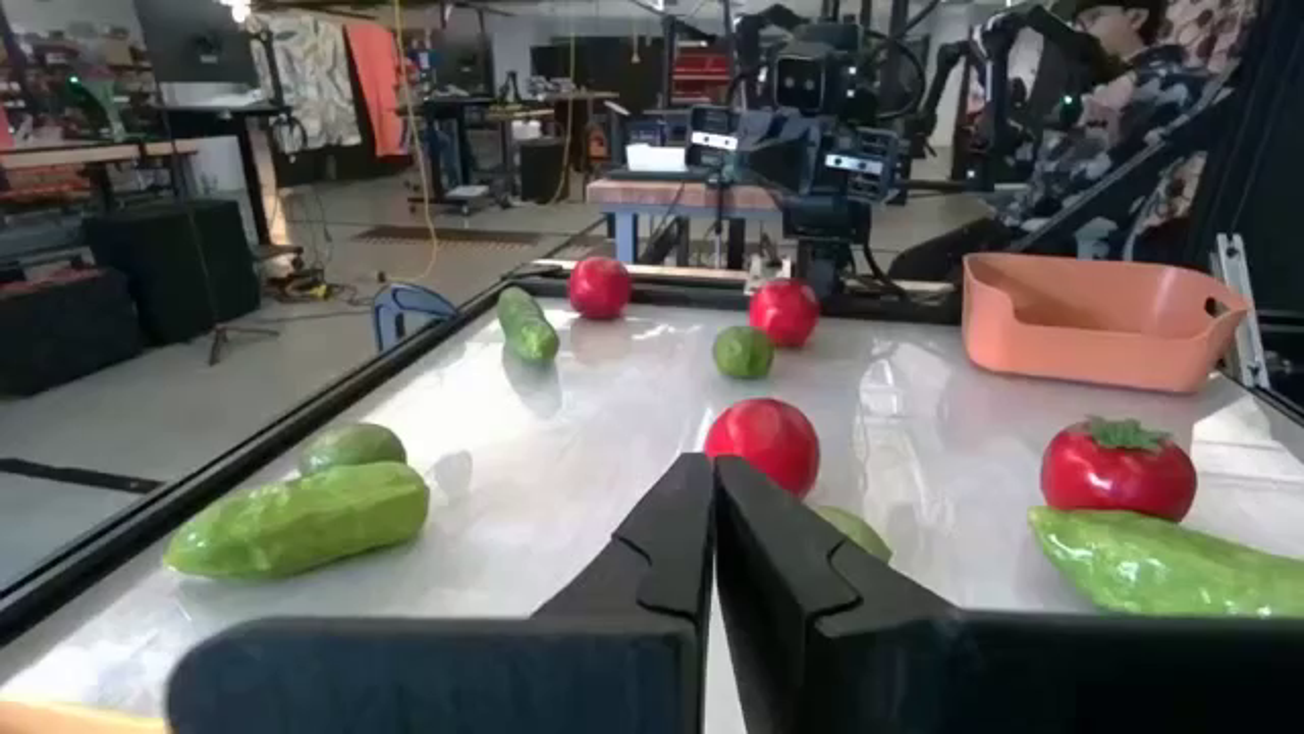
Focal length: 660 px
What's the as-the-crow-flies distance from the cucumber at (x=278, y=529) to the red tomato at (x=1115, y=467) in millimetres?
419
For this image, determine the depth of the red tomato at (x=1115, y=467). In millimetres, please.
333
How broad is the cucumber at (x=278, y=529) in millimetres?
45
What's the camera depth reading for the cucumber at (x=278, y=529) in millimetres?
319
